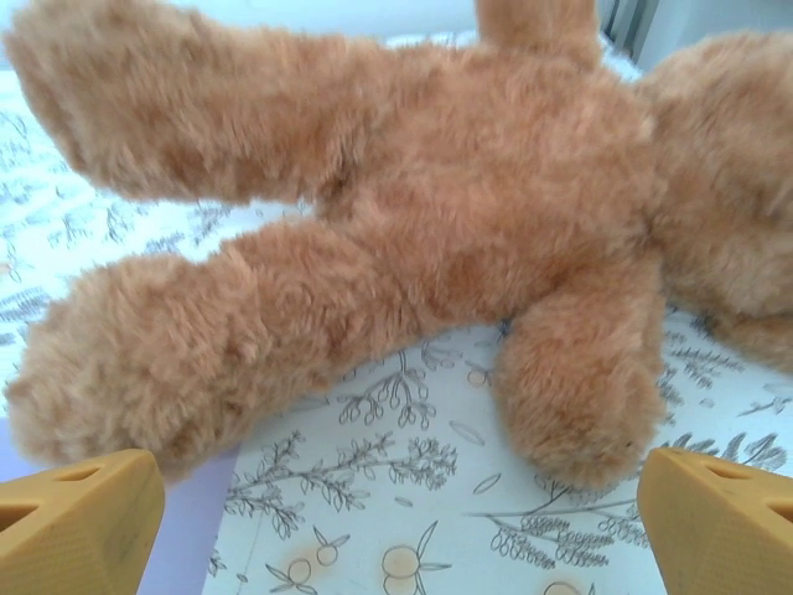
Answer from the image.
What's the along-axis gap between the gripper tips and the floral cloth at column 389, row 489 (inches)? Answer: 1.9
